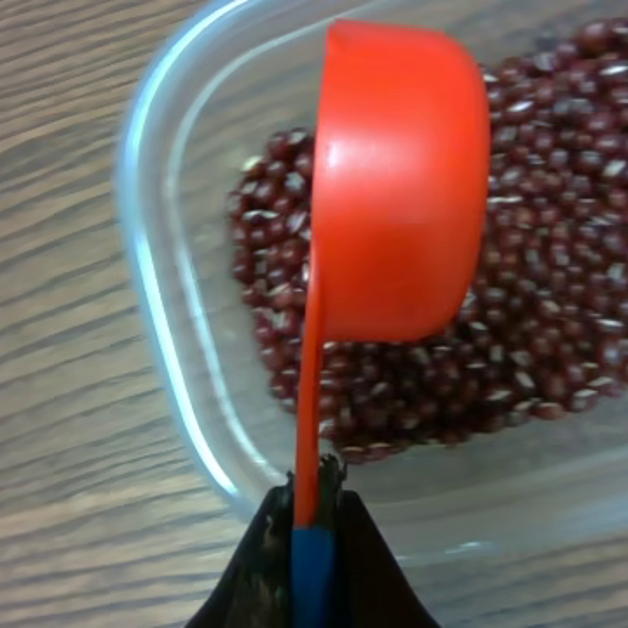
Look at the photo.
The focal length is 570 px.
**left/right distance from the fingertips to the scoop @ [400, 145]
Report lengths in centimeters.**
1.2 centimeters to the right.

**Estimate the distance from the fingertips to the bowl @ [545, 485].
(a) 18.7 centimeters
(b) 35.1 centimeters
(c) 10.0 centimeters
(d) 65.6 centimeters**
(c)

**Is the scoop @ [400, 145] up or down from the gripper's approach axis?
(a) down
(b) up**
(b)

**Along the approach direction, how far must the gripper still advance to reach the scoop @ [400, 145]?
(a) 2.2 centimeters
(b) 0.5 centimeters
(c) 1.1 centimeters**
(a)

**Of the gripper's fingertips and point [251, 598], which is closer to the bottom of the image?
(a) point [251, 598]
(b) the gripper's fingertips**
(a)

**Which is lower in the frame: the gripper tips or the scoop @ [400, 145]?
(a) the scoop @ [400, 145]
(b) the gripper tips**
(b)

